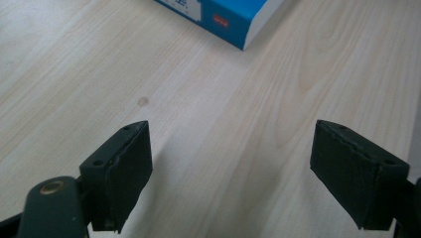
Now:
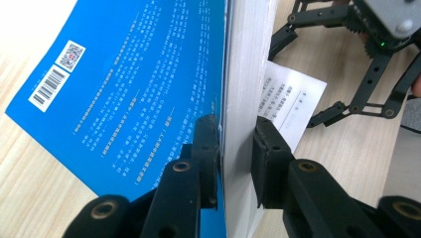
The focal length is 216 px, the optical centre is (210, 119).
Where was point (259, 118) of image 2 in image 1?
moved
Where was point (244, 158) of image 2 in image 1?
moved
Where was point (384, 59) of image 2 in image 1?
out of view
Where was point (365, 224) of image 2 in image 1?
on the gripper
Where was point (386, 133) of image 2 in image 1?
out of view
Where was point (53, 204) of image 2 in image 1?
out of view
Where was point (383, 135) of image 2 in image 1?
out of view
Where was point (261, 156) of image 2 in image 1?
on the gripper
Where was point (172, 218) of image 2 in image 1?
on the gripper
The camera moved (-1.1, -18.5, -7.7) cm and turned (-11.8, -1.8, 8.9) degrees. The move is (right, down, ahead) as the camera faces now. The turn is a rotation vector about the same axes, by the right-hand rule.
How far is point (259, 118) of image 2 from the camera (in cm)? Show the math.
Same point in image 1: it moved, so can't triangulate
Depth ~ 10.7 cm
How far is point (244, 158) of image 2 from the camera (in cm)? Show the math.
Same point in image 1: it moved, so can't triangulate
Depth ~ 9.6 cm
